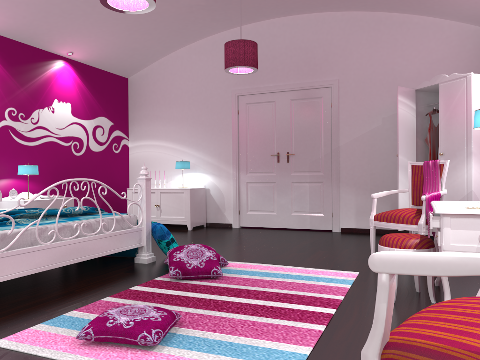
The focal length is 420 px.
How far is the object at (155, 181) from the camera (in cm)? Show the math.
Endpoints: (160, 170), (160, 188)
True size ~ 28.3 cm
Size in the image = 188 - 170 = 18 px
Distance = focal length * true size / size in the image = 420 * 28.3 / 18 = 660.3 cm
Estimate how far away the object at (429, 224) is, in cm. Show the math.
Endpoints: (430, 211), (429, 235)
True size ~ 13.4 cm
Size in the image = sqrt((430 - 429)**2 + (235 - 211)**2) = 24 px
Distance = focal length * true size / size in the image = 420 * 13.4 / 24 = 234.5 cm
